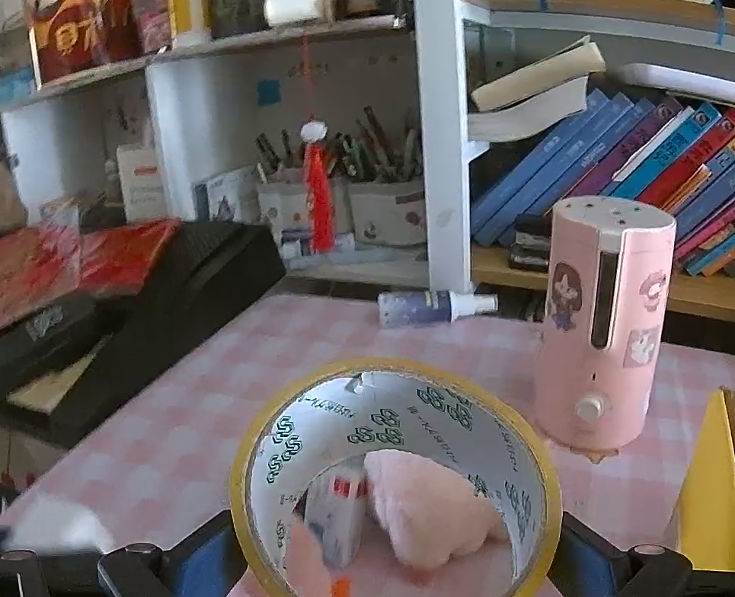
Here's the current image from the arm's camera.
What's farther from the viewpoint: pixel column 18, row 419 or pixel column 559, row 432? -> Ranking pixel column 18, row 419 and pixel column 559, row 432 by depth, the farther comes out as pixel column 18, row 419.
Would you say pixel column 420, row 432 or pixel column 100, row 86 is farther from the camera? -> Between pixel column 420, row 432 and pixel column 100, row 86, the more distant from the lens is pixel column 100, row 86.
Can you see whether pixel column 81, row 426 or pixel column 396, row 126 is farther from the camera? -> Between pixel column 81, row 426 and pixel column 396, row 126, the more distant from the lens is pixel column 396, row 126.
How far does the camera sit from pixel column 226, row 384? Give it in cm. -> Pixel column 226, row 384 is at a depth of 48.5 cm.
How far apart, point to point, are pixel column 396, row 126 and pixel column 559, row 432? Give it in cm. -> Between pixel column 396, row 126 and pixel column 559, row 432, the distance is 54.2 cm.
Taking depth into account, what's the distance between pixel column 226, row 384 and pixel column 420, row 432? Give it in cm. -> The distance separating pixel column 226, row 384 and pixel column 420, row 432 is roughly 36.9 cm.
